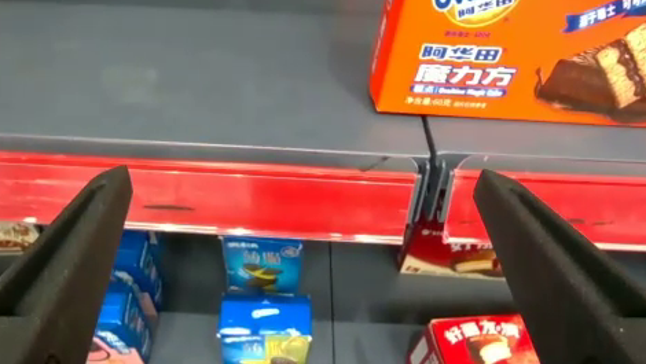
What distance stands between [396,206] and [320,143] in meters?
0.051

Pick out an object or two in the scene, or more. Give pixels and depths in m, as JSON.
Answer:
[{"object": "orange box", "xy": [538, 32], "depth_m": 0.217}]

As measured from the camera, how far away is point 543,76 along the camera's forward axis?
23.4 cm

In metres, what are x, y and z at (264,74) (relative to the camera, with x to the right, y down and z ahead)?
(-0.036, -0.065, 0.270)

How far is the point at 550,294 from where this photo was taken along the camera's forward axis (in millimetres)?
96

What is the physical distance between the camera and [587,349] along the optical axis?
0.085 m

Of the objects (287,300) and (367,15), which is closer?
(367,15)

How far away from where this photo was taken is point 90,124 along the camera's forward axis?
0.229 meters

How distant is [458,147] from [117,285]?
38.1cm

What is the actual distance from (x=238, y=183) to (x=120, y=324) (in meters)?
0.309

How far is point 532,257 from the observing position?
0.102 meters

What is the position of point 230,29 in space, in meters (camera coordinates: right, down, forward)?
(-0.063, -0.103, 0.301)

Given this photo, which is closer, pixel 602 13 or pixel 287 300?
pixel 602 13

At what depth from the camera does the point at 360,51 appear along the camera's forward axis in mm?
295

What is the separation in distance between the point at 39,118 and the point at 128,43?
0.269 ft

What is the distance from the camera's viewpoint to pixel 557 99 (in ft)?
0.803

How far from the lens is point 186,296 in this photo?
58.4 cm

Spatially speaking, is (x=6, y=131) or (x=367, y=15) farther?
(x=367, y=15)
